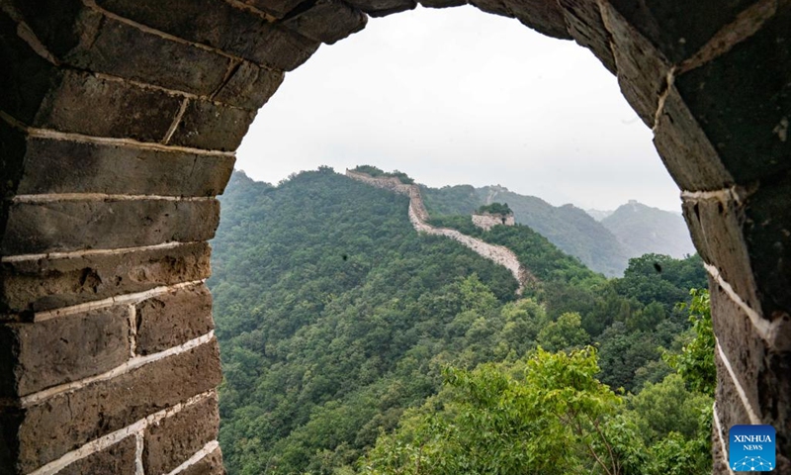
Query: how long the stone brick at x=117, y=169 in real life
Give it in centimetres. Roughly is fine. Reply in plain English.
Result: In the real world, the longest dimension of the stone brick at x=117, y=169 is about 36 centimeters.
